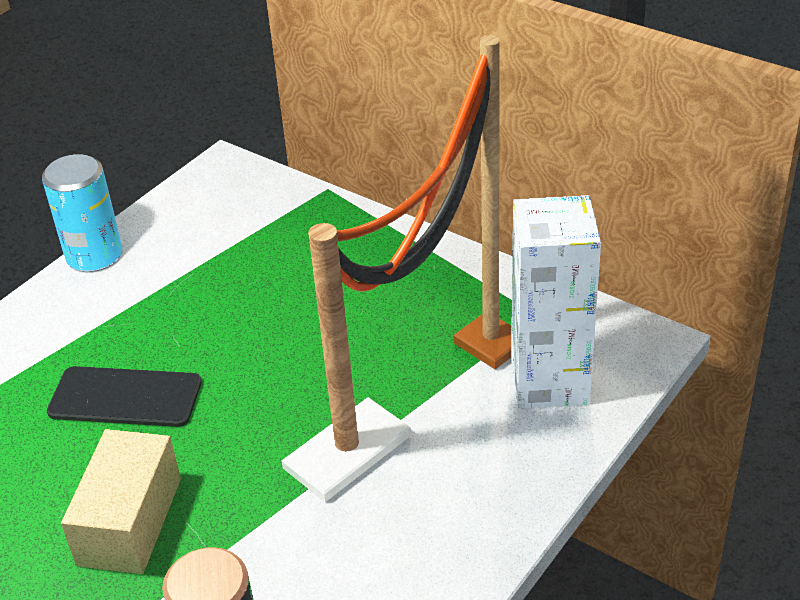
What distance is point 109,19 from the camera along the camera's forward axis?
10.430ft

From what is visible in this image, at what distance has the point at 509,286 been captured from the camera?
1398mm

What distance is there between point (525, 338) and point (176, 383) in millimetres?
364

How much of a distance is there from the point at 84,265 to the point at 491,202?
51.0cm

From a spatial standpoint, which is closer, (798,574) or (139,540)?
(139,540)

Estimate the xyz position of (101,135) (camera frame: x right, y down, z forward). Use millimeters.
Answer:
(-654, -360, 2790)

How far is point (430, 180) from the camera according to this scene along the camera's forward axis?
112.0 cm

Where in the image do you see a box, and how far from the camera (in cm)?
(122, 501), 111.5 cm

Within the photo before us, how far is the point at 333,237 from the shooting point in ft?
3.418

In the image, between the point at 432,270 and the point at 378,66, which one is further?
the point at 378,66

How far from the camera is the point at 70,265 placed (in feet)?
4.766

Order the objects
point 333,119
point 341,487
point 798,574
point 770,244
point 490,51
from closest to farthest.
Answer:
point 490,51 < point 341,487 < point 770,244 < point 333,119 < point 798,574

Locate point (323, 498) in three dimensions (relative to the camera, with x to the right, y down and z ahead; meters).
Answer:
(-0.071, 0.184, 1.179)

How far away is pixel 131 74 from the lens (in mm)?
2976

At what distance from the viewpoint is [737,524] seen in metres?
1.916

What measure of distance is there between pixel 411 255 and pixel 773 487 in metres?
1.048

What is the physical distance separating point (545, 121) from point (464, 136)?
0.371 m

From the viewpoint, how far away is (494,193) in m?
1.190
